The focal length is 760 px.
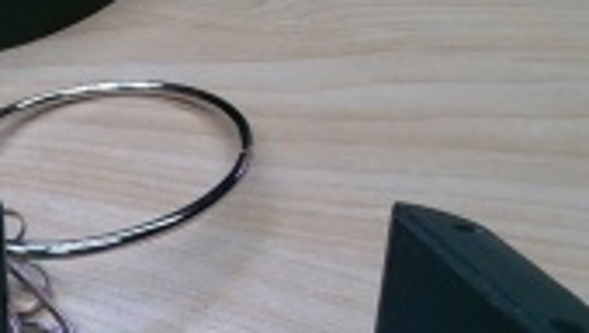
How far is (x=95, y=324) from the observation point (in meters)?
0.16

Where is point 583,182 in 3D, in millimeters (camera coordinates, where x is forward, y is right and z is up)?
(196, 67, -4)

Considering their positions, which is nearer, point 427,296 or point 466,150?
point 427,296

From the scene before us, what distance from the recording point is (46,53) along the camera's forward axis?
24.8cm

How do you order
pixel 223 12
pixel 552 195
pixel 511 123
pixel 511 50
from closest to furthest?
pixel 552 195
pixel 511 123
pixel 511 50
pixel 223 12

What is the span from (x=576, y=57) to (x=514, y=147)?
4.4 centimetres

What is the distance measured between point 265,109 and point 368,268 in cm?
6.5

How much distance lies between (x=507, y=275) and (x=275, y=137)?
0.13 metres

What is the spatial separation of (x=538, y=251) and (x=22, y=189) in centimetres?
12.9

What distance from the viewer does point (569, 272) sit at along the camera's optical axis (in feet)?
0.58

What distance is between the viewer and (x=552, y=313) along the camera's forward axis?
0.262 ft

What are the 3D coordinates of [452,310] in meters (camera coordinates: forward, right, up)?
(0.089, 0.017, -0.016)

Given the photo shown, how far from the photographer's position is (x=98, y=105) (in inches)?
8.86

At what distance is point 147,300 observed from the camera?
16.9cm

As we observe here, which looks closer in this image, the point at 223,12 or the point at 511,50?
the point at 511,50

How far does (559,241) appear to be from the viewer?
0.599 ft

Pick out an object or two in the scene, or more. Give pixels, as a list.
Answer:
- ring (233, 143)

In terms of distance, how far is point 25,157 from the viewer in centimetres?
20.8
